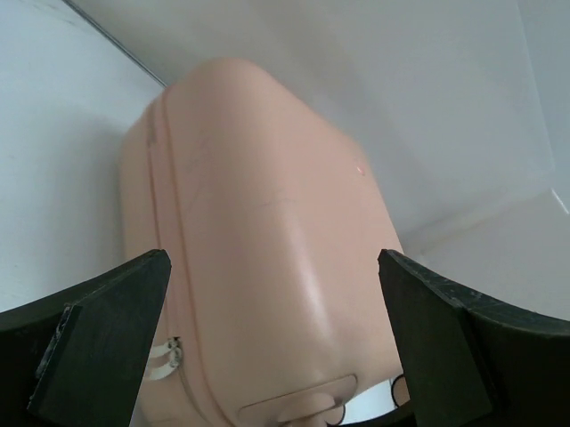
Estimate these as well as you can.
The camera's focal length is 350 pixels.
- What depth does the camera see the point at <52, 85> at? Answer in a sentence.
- Along the camera's viewing axis, the point at <52, 85> is 43.1 centimetres out.
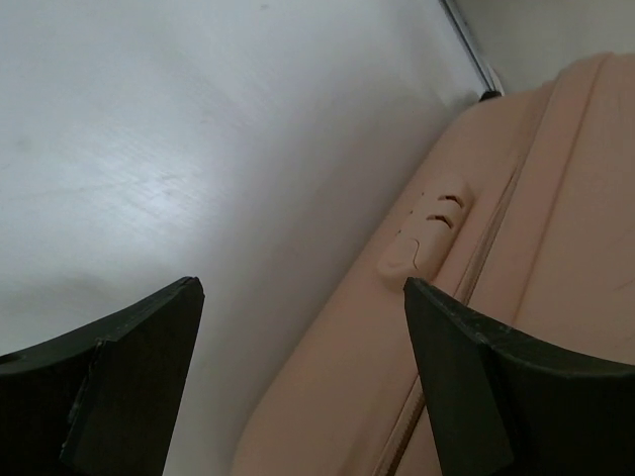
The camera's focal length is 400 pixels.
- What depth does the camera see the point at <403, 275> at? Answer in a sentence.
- Along the camera's viewing axis, the point at <403, 275> is 21.9 centimetres out.
